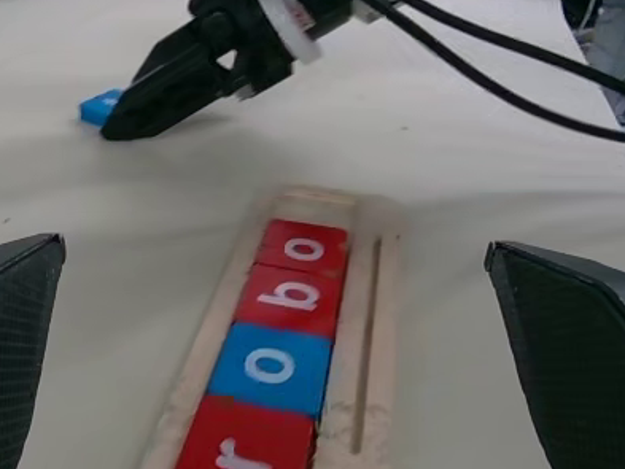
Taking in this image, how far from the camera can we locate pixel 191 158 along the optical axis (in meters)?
0.294

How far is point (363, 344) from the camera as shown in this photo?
0.635 ft

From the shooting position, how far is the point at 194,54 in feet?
0.943

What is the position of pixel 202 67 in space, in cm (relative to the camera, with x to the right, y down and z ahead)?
(-5.1, -7.8, 28.8)

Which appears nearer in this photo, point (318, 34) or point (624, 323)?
point (624, 323)

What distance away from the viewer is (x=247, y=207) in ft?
0.855

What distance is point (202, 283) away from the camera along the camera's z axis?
0.219 metres

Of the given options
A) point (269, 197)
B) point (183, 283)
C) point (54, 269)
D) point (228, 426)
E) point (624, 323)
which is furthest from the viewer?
point (269, 197)

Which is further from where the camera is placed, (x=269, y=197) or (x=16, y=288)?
(x=269, y=197)

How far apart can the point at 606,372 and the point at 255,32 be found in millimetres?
241

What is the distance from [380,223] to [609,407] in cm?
18.0

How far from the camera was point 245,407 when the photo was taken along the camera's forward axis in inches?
6.33

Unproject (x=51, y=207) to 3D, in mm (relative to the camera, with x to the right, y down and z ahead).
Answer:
(-109, -11, 251)

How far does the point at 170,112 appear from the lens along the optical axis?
30.2 centimetres

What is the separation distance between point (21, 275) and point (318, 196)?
0.631 feet

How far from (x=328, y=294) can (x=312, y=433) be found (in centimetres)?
5.5

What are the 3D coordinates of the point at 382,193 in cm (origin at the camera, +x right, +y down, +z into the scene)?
(3.0, -1.8, 27.9)

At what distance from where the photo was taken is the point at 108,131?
0.996 ft

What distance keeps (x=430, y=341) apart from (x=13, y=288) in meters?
0.151

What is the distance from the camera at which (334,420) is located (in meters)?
0.166

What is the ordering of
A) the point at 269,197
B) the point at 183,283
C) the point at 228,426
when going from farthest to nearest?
the point at 269,197 > the point at 183,283 > the point at 228,426

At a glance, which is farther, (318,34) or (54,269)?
(318,34)
